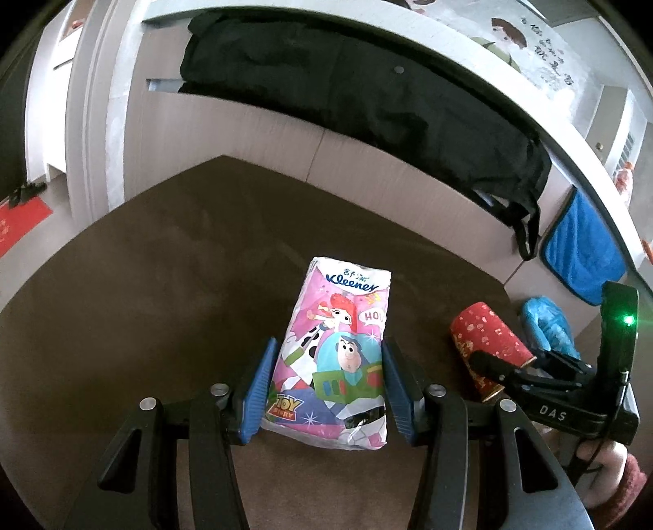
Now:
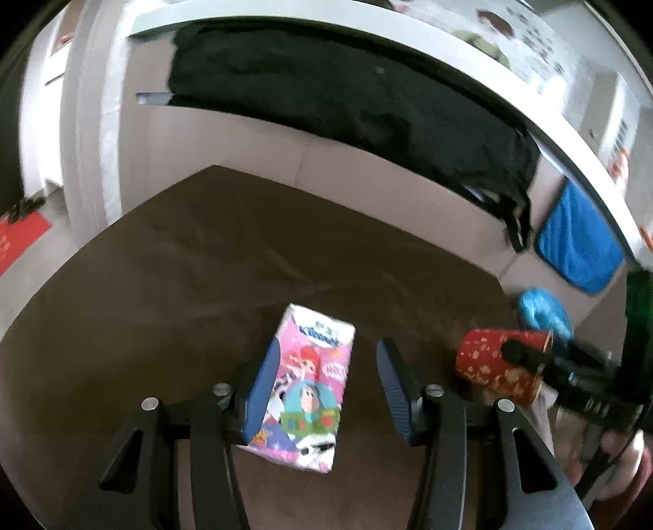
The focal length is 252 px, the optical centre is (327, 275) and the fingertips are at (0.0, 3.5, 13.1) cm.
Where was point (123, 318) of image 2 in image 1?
[122, 307]
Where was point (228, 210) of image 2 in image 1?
[236, 200]
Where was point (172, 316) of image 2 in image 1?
[174, 306]
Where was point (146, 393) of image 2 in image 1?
[147, 388]
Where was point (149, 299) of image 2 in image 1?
[150, 288]
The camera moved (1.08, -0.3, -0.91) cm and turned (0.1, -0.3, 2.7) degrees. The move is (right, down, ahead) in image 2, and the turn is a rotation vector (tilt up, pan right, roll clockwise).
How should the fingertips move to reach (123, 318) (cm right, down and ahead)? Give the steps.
Same point in image 1: (122, 307)
Lens distortion: too large to triangulate
Depth ~ 14.5 cm
Right of the camera ~ -15.8 cm
Down from the camera ~ 3.3 cm
Offset = (right, down, depth) - fingertips = (-15.8, 3.3, 14.5) - (0.0, 3.5, 13.1) = (-15.8, -0.2, 1.4) cm
Would closing now pinch that exact spot? no
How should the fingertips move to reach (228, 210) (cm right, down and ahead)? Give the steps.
Same point in image 1: (236, 200)
Lens distortion: small
Without the rotation = (236, 200) rotated by (-0.1, 0.3, -2.7) degrees = (234, 205)
Shift in x = 234 - 228 = 6 px, too small to triangulate
Depth ~ 29.3 cm
Right of the camera ~ -12.5 cm
Down from the camera ~ -8.1 cm
Offset = (right, down, depth) - fingertips = (-12.5, -8.1, 29.3) - (0.0, 3.5, 13.1) = (-12.5, -11.6, 16.2) cm
Would closing now pinch that exact spot? no
